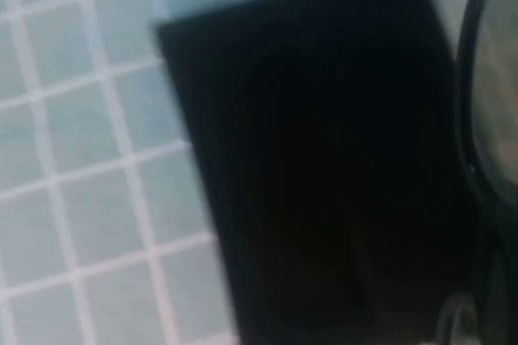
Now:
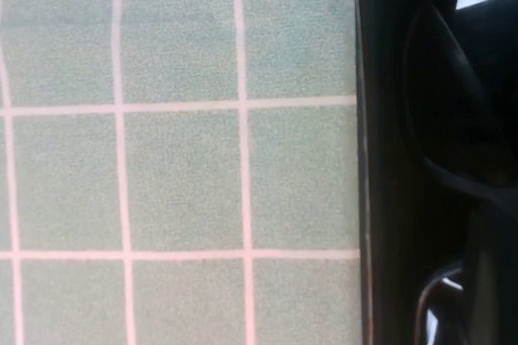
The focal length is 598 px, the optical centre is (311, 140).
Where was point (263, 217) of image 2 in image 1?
[156, 234]
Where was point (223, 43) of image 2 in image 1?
[113, 135]
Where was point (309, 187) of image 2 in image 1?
[181, 208]
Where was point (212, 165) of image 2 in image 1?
[118, 210]
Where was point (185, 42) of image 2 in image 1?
[89, 140]
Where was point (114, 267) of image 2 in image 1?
[64, 291]
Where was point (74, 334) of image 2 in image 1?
[43, 343]
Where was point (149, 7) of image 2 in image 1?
[64, 124]
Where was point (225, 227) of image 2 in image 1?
[133, 247]
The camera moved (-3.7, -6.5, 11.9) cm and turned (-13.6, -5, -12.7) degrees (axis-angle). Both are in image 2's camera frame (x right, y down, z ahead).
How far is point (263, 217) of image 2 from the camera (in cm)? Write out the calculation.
Match in image 1: (156, 234)
Lens distortion: small
Corrected for the turn = (156, 234) rotated by (13.6, 5, 12.7) degrees = (210, 62)
Parallax in y = 62 - 217 = -155 px
Pixels from centre = 62 - 140 = -78 px
Depth = (focal length × move down - pixels from centre × move ahead) / parallax = (598 × (-6.5) - (-78) × 11.9) / (-155) = (-3887 - (-928.2)) / (-155) = -2958.8 / (-155) = 19.1 cm
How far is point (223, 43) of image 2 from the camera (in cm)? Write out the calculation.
Match in image 1: (113, 135)
Lens distortion: small
Corrected for the turn = (113, 135) rotated by (13.6, 5, 12.7) degrees = (185, -46)
Parallax in y = -46 - 43 = -89 px
Pixels from centre = -46 - 140 = -186 px
Depth = (focal length × move down - pixels from centre × move ahead) / parallax = (598 × (-6.5) - (-186) × 11.9) / (-89) = (-3887 - (-2213.4)) / (-89) = -1673.6 / (-89) = 18.8 cm
